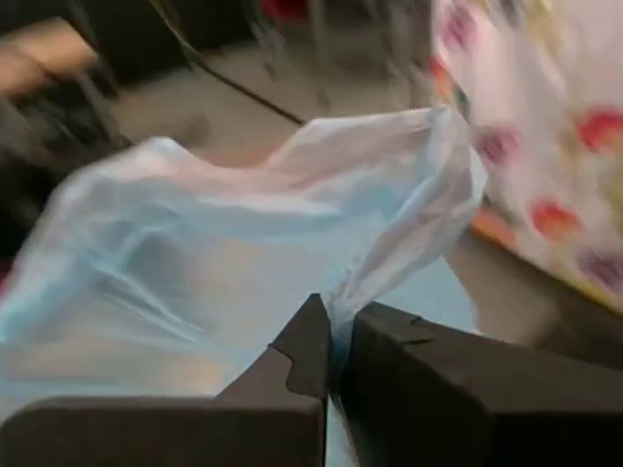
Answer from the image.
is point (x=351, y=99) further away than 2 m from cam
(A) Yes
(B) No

(A)

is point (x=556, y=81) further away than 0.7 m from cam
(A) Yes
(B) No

(A)

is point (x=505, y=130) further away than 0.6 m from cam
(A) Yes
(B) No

(A)

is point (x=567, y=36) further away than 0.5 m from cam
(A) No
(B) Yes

(B)

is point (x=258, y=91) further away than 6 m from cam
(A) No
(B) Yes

(A)

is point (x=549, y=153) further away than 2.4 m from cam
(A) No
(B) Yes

(A)

